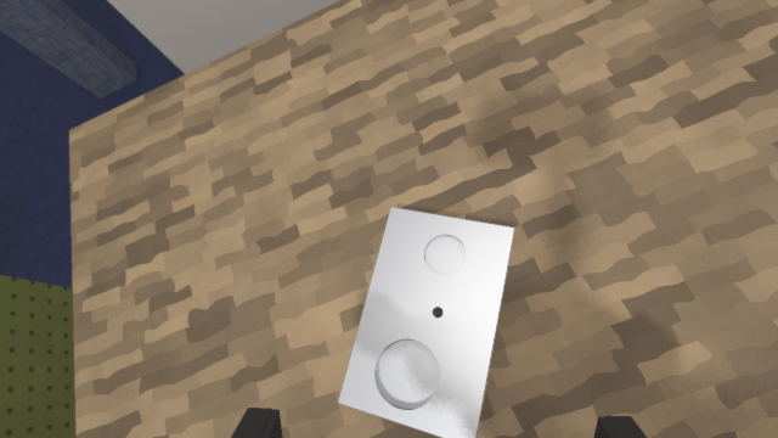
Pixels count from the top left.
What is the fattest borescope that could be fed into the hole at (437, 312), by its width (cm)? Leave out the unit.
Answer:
0.6
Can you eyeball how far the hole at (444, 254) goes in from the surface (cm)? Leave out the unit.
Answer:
0.4
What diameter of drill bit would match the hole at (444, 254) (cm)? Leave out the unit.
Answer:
2.3
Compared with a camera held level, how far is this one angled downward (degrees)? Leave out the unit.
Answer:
66
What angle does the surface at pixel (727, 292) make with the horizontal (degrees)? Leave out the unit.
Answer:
0
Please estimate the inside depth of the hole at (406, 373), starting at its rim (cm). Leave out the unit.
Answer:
0.7
